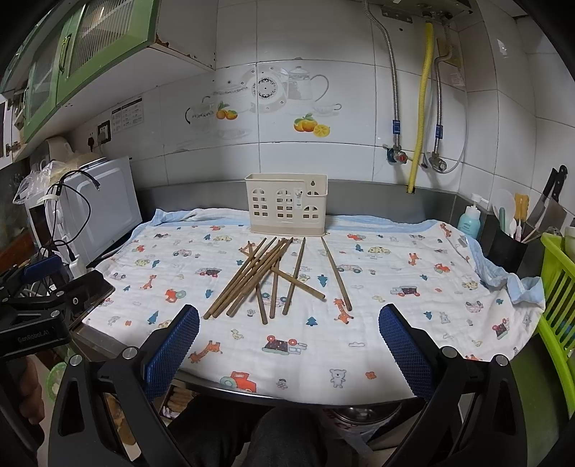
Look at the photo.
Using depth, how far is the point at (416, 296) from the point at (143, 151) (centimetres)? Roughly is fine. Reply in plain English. Around 89 cm, point to point.
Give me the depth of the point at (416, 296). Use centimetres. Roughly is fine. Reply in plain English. Looks like 34 cm.
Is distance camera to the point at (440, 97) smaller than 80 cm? yes
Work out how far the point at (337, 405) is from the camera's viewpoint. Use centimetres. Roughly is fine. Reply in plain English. Depth: 20 cm.
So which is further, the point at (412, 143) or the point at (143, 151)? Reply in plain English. Looks like the point at (143, 151).
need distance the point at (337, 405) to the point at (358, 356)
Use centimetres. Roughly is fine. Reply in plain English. About 8 cm apart.
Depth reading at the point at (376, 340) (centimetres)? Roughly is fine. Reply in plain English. Somewhere near 28 cm.
